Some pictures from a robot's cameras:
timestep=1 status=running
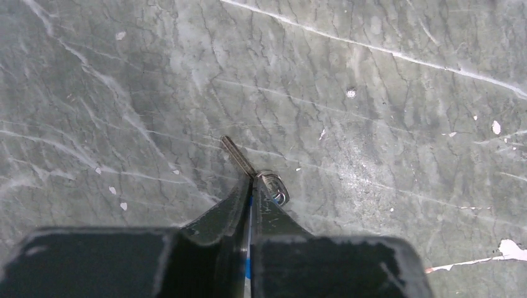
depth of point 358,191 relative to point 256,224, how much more 3.1 inches
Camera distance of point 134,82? 5.7 inches
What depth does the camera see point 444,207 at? 6.5 inches
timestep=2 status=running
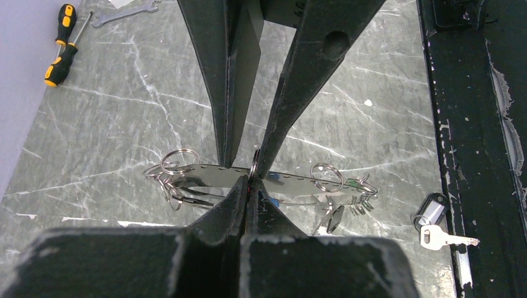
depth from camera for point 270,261 1.3 inches
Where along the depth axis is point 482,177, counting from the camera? 11.3 inches
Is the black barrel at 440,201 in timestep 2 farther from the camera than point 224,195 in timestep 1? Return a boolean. true
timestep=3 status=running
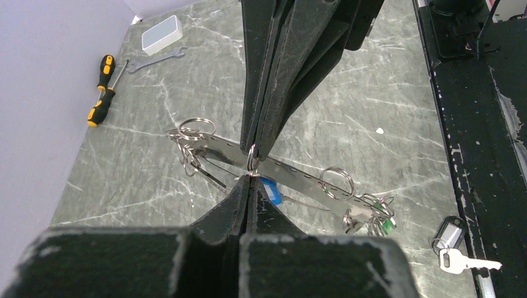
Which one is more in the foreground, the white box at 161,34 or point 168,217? point 168,217
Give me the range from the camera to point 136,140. 21.8 inches
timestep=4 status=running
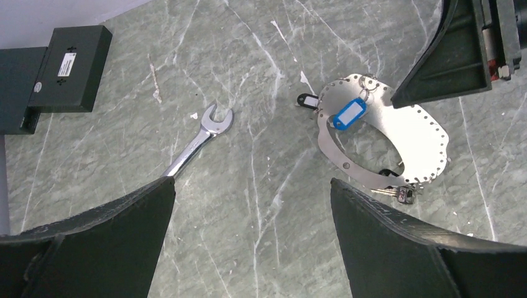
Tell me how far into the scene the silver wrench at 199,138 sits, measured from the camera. 15.7 inches
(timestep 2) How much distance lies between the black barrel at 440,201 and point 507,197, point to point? 2.4 inches
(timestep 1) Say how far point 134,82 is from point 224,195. 3.1 inches
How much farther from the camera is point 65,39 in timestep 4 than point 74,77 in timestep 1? 13.0 inches
